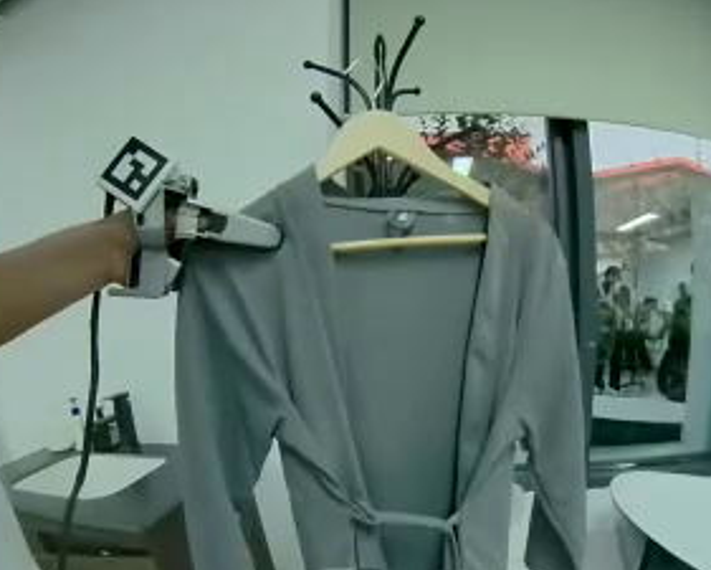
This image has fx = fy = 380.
Question: Locate a robe and estimate the distance from the camera (inches). Answer "None" if you can't see it.
Answer: x=370, y=404, 16.2in

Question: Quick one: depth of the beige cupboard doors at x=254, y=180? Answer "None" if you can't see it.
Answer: None

Question: Tell me how far into the scene the surface at x=213, y=383 sits, measured from the camera.
Answer: 15.8in

